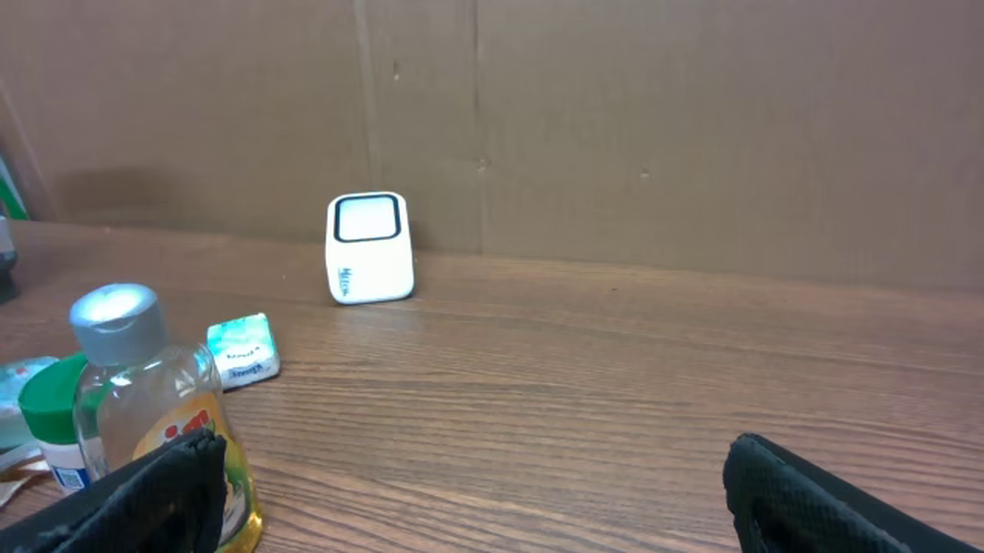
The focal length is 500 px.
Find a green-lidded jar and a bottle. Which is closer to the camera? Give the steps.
Green-lidded jar: at (46, 400), depth ≈ 27.0 cm
Bottle: at (148, 392), depth ≈ 21.6 cm
Depths: 21.6 < 27.0
Closer: bottle
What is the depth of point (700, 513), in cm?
29.5
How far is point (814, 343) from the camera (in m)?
0.455
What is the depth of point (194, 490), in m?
0.085
